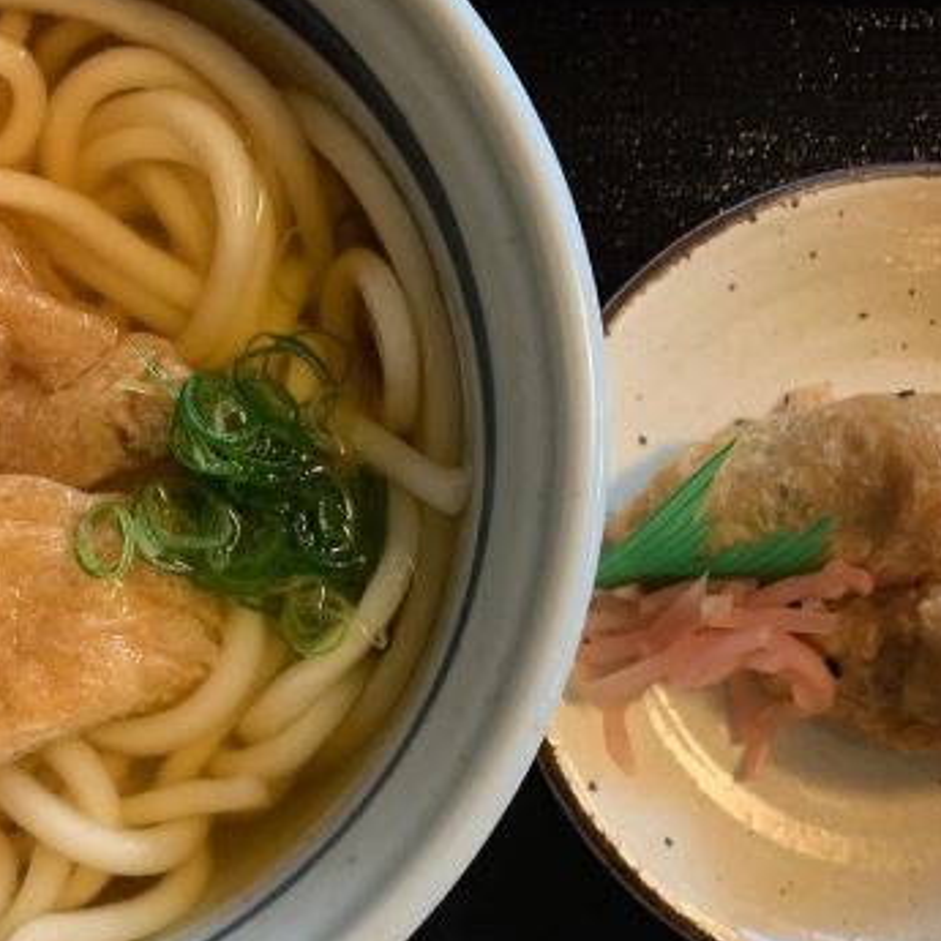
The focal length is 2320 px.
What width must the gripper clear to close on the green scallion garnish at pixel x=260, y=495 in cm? I'd say 4.5 centimeters.
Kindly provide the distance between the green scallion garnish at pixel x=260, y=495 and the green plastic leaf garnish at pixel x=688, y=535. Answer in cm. Around 10.0 centimeters.
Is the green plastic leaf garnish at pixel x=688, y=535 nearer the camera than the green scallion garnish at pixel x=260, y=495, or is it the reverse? Going with the green scallion garnish.
